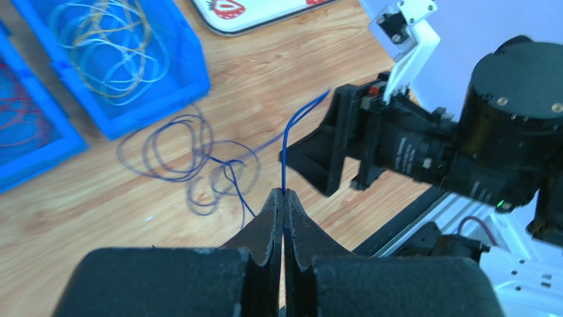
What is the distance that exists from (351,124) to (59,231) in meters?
0.379

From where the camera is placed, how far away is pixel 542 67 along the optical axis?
14.8cm

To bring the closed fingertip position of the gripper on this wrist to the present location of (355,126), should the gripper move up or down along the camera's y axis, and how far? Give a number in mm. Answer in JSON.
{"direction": "up", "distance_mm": 47}

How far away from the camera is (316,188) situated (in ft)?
0.890

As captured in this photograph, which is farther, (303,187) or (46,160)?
(303,187)

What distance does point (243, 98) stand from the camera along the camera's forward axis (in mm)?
485

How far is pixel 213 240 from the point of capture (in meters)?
0.417

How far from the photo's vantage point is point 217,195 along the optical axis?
433 mm

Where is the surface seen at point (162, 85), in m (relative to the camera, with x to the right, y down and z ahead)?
(-0.191, -0.117, 0.438)

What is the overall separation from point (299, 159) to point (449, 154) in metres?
0.133

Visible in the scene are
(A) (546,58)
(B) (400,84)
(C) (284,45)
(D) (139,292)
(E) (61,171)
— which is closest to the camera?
(D) (139,292)

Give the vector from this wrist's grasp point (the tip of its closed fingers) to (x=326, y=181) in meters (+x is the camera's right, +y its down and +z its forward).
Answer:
(0.039, 0.001, 0.121)

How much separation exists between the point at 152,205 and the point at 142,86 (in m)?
0.180

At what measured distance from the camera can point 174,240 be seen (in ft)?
1.306

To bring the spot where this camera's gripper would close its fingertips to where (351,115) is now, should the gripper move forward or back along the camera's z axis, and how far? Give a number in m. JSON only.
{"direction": "forward", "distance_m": 0.072}

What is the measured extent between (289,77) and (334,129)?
31.6cm

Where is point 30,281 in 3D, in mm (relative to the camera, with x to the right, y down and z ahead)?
(-302, 143, 334)

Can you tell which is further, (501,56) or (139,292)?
(501,56)

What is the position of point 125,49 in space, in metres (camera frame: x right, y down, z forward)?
(-0.242, -0.168, 0.427)

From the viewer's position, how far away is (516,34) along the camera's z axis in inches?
18.83

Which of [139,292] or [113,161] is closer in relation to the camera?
[139,292]

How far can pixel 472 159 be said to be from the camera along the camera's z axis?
7.70 inches

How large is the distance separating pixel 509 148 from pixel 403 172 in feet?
0.280

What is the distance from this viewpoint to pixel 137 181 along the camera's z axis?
39.8cm

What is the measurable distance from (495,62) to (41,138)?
48.3cm

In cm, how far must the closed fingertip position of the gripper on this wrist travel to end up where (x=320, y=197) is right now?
35.2

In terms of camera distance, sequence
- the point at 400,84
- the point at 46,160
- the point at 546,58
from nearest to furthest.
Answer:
1. the point at 546,58
2. the point at 400,84
3. the point at 46,160
